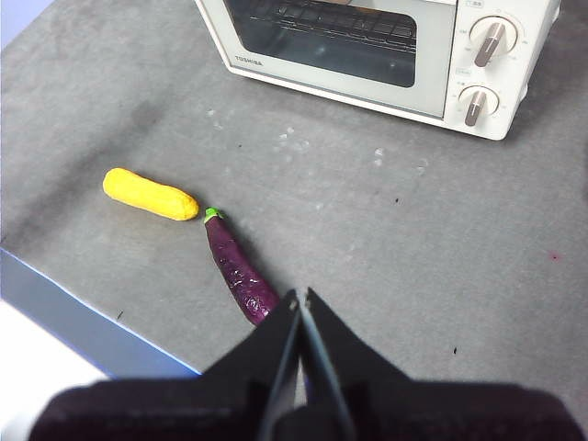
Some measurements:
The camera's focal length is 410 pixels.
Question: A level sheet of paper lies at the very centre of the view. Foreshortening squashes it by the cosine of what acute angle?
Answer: Approx. 30°.

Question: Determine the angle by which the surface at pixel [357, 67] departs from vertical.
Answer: Approx. 13°.

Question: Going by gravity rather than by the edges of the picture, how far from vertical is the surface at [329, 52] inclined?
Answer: Approx. 37°.

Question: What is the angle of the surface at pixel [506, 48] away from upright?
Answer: Approx. 5°.

